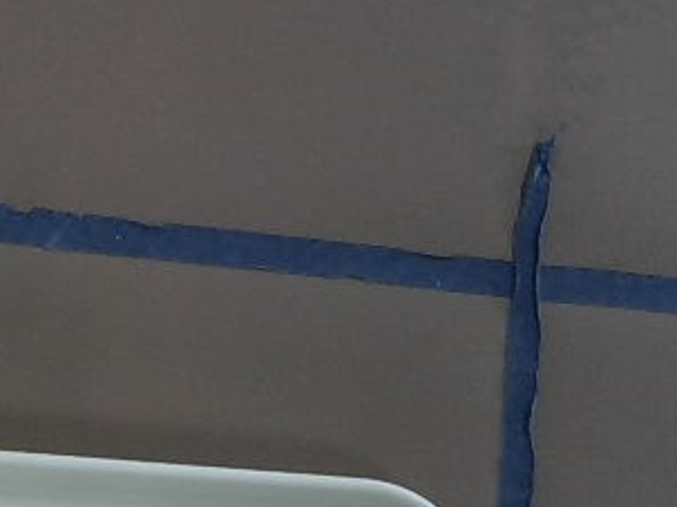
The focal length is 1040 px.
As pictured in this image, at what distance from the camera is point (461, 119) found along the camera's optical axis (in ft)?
0.940

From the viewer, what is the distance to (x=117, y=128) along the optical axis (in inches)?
10.41

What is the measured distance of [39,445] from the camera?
0.249m

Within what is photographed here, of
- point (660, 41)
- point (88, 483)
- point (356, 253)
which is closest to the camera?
point (88, 483)

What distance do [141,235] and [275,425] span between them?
0.059m

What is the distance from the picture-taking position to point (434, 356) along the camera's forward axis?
276 millimetres

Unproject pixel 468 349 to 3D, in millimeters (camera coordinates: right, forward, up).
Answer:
(34, 278, -25)

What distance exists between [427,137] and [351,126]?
21 millimetres

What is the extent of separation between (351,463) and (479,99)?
104 millimetres

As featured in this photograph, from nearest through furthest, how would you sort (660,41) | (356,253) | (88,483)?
(88,483)
(356,253)
(660,41)

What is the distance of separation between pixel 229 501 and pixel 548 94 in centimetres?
14.0

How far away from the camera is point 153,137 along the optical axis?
0.266m

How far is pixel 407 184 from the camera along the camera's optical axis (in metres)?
0.281

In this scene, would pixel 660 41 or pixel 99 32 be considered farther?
pixel 660 41

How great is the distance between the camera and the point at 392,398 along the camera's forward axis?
27.2cm

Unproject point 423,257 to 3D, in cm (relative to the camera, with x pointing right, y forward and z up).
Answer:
(2.2, 27.9, -0.1)

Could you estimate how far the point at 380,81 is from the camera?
0.927ft

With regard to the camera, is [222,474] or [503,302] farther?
[503,302]

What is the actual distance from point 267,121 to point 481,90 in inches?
2.37

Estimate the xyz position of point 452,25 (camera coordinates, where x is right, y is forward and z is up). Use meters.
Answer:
(0.031, 0.290, 0.062)

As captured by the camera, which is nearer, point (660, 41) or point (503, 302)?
point (503, 302)

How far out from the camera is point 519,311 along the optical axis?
0.928 ft

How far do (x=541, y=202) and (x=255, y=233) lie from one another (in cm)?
7.9
